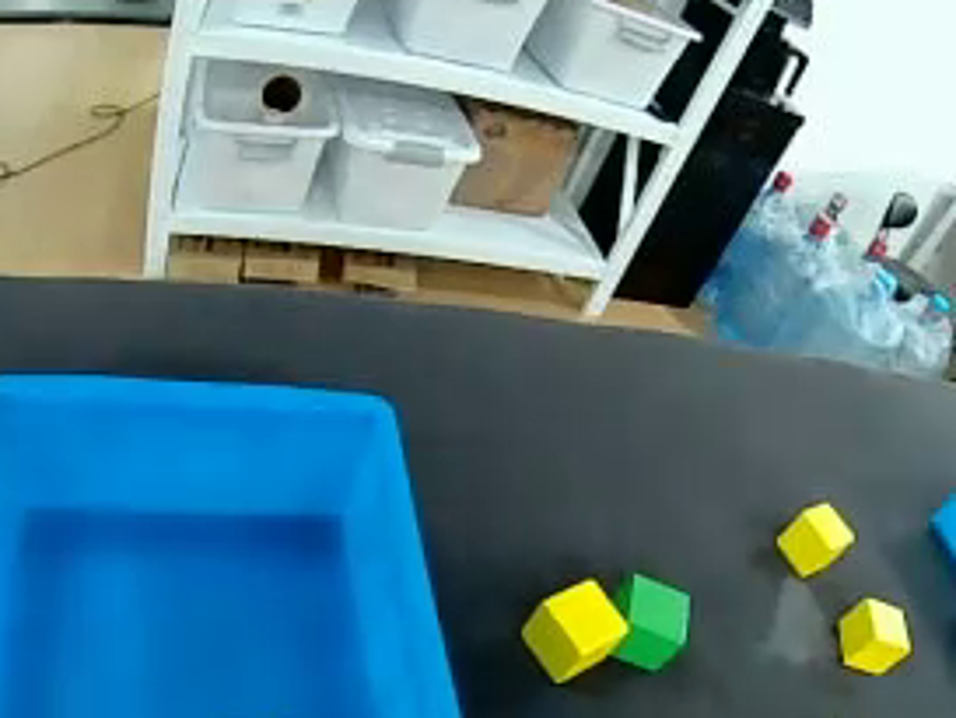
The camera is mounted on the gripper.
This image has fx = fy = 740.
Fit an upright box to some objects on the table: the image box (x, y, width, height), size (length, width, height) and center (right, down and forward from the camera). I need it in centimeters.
- yellow cube: [522, 578, 105, 105]; [3.4, 3.0, 2.9]; [4.1, 12.1, 30.5] cm

